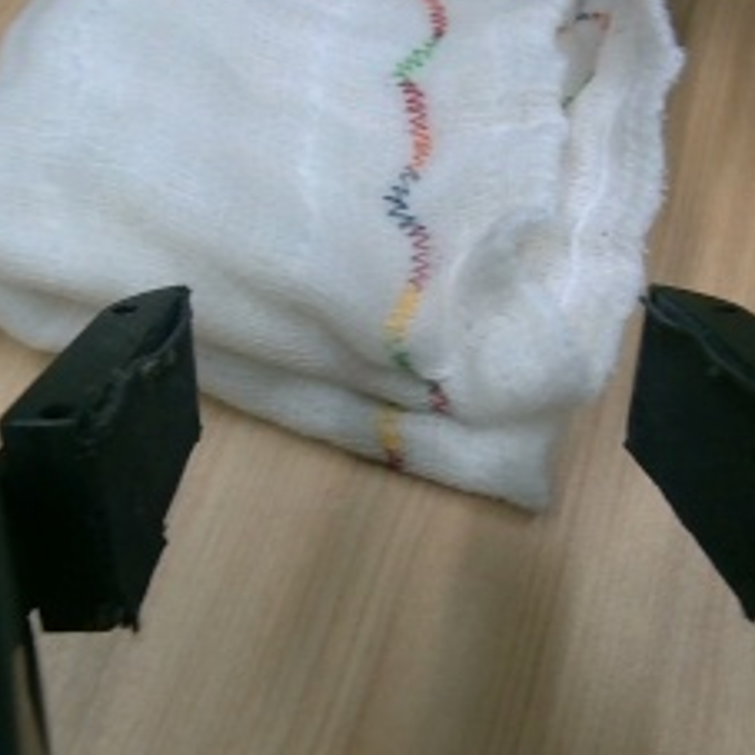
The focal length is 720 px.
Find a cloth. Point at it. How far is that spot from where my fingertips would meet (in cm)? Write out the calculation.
Where the fingertips would meet: at (434, 369), depth ≈ 11.2 cm
Cloth: at (340, 141), depth ≈ 14.2 cm
Forward = object depth - fingertip depth = 14.2 - 11.2 = 3.0 cm
Right of the fingertips ≈ -1.6 cm
Down from the fingertips ≈ -4.4 cm
Distance = √(forward² + right² + down²) = √(3.0² + (-1.6)² + (-4.4)²) = 5.6 cm
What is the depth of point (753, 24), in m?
0.189
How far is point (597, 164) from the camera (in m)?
0.152
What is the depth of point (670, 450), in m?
0.092
